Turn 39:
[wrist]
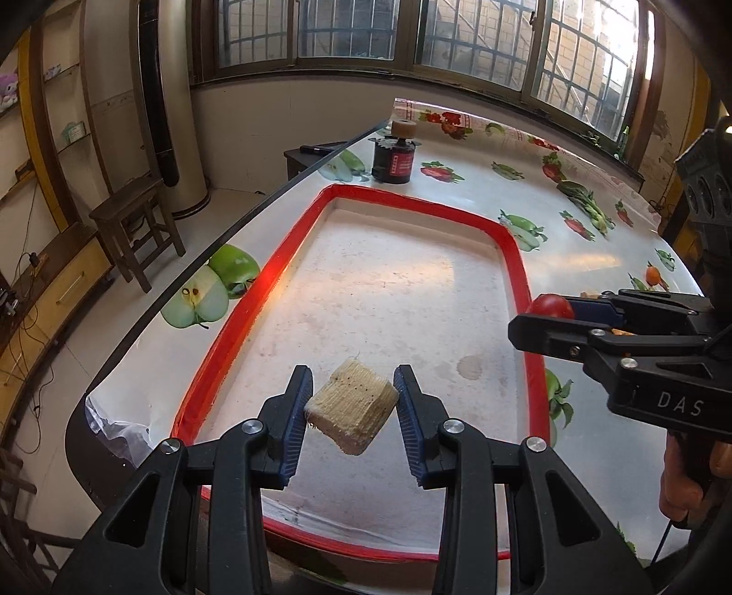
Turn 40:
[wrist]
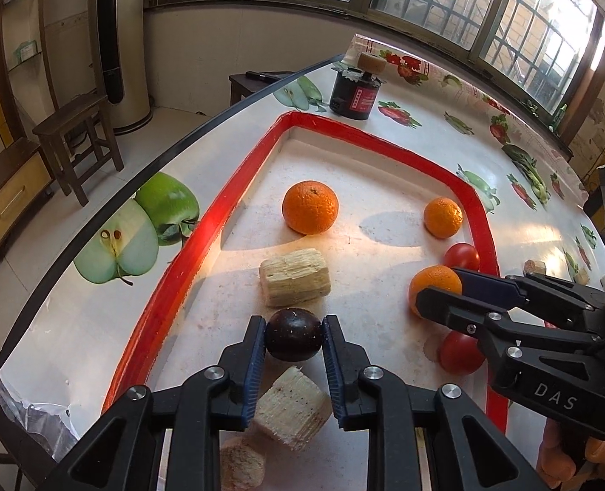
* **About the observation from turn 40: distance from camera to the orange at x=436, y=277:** 146 millimeters
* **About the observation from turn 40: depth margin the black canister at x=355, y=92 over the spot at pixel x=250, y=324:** 172 millimeters
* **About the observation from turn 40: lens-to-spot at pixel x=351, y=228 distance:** 189 millimeters
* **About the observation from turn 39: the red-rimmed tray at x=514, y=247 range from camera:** 248 millimeters
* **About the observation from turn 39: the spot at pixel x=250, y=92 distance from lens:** 1259 millimeters
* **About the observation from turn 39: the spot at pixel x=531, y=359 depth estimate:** 171 millimeters
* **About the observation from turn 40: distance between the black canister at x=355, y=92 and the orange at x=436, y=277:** 249 millimeters
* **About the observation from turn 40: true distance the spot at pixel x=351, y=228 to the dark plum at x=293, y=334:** 102 millimeters
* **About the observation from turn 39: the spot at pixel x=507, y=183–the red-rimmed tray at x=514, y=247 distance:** 274 millimeters
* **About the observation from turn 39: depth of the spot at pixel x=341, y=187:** 290 millimeters
